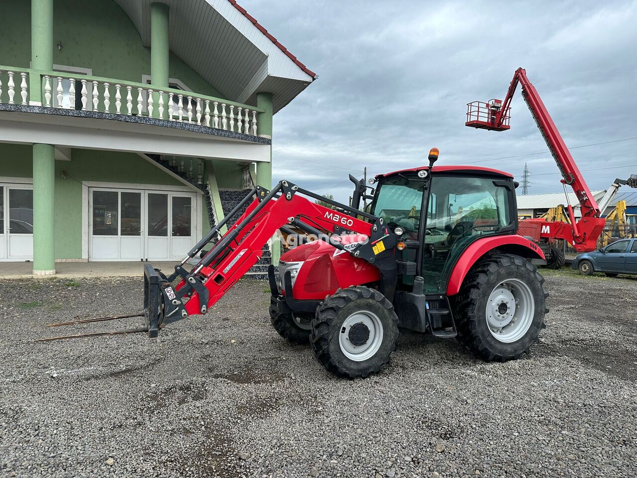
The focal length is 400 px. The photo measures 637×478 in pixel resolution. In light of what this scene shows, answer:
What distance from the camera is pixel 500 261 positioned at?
184 inches

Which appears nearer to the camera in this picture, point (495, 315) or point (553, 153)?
point (495, 315)

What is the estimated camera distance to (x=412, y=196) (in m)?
4.71

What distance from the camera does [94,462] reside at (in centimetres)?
269

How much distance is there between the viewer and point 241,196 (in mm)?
13102

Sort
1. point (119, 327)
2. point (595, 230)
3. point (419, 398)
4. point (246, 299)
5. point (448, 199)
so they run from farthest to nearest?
point (595, 230) → point (246, 299) → point (119, 327) → point (448, 199) → point (419, 398)

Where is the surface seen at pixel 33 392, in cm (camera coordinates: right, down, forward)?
(-267, 144, 372)

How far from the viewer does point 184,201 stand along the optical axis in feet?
43.2

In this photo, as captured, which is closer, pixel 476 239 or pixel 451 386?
pixel 451 386

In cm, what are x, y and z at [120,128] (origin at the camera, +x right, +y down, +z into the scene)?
(-492, -275, 989)

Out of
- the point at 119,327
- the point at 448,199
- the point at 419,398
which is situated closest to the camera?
the point at 419,398

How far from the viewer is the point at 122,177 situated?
12.5 metres

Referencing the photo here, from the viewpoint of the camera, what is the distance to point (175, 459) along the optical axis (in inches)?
108

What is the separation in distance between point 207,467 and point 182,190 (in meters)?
11.5

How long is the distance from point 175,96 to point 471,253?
10399 millimetres

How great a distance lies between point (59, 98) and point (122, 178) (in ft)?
11.5

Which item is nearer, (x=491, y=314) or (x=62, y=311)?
(x=491, y=314)

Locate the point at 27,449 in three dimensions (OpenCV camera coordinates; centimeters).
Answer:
(-206, 149, 281)

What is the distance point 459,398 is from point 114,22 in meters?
14.5

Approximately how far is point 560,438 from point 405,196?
9.27ft

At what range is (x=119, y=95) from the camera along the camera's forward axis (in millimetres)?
9758

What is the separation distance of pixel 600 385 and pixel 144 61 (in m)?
14.4

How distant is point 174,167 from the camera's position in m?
12.3
